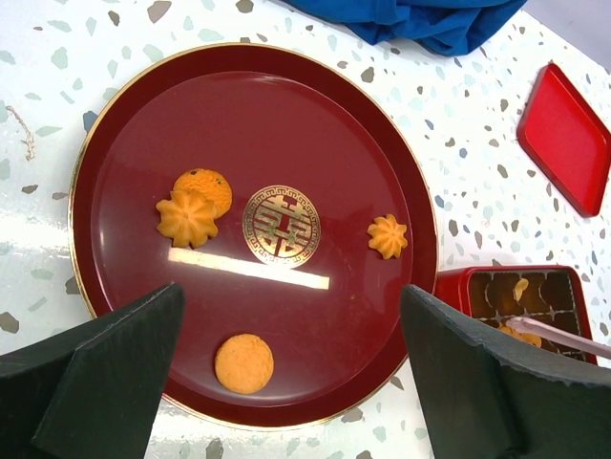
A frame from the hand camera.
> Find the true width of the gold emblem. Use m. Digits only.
0.069
